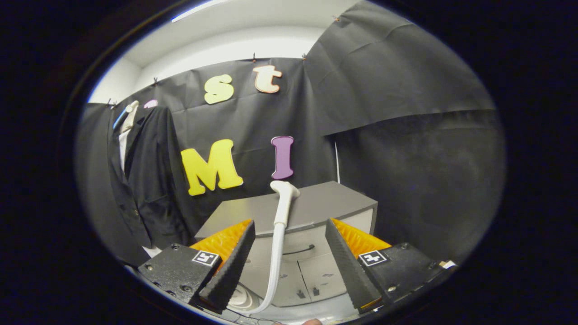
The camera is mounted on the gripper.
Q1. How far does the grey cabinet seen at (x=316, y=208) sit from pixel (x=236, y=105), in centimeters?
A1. Around 80.4 centimeters, point to point.

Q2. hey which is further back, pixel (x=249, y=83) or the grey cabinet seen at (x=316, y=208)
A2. It would be pixel (x=249, y=83).

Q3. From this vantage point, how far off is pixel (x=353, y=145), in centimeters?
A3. I'd say 72.9 centimeters.

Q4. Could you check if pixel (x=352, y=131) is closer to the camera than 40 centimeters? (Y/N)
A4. N

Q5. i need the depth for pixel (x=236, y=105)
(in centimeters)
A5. It's 79.2 centimeters away.

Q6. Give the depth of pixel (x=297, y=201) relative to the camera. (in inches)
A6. Approximately 20.2 inches.

